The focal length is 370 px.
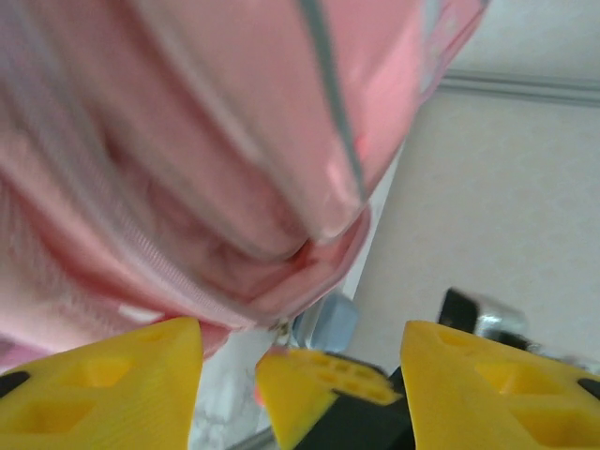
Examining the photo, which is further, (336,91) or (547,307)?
(547,307)

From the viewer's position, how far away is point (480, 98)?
75.0cm

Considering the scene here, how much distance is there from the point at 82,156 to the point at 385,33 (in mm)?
167

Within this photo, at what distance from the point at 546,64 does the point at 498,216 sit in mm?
279

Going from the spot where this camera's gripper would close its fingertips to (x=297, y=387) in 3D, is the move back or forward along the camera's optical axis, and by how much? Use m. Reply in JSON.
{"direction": "forward", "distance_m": 0.068}

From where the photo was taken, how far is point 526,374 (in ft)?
0.22

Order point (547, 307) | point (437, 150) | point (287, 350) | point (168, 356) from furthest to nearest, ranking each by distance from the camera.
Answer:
1. point (437, 150)
2. point (547, 307)
3. point (287, 350)
4. point (168, 356)

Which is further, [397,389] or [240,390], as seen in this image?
[240,390]

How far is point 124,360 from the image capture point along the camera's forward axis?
71 millimetres

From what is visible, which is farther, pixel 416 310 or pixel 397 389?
pixel 416 310

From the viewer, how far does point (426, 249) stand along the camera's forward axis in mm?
705

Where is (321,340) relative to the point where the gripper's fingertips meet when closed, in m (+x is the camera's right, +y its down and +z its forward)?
(0.026, 0.110, 0.340)

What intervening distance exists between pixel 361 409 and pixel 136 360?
0.372ft

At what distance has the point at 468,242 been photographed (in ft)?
2.24

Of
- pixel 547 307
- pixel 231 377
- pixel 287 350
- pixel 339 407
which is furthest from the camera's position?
pixel 547 307

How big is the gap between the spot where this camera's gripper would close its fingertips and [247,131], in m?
0.09

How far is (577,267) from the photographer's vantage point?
611 millimetres

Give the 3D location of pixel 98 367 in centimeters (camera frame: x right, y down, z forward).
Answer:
(-3.9, 2.8, 7.2)

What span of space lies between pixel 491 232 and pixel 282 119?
2.085ft

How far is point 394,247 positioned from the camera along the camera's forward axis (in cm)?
72.7

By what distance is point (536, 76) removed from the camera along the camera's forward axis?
2.232 feet

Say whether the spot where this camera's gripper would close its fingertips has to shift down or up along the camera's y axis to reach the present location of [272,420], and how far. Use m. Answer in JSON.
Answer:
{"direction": "down", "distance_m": 0.058}

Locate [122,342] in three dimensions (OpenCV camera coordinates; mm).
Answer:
(-37, 25, 76)

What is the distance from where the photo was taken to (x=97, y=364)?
7.1 centimetres

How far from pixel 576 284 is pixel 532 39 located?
416mm

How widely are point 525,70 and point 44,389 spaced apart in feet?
2.74

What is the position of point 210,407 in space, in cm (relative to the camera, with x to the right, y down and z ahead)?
(-7.7, 16.0, 31.7)
